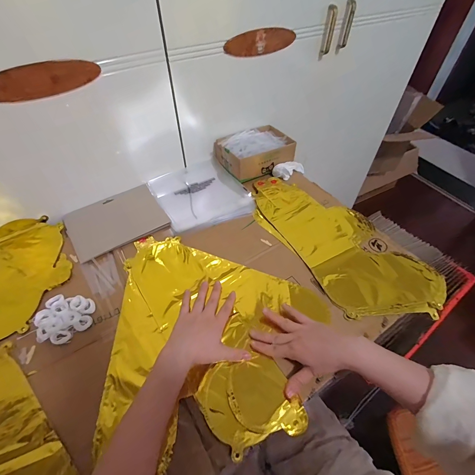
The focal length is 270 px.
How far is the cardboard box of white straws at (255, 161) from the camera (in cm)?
71.6
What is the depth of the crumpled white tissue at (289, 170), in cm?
71.9
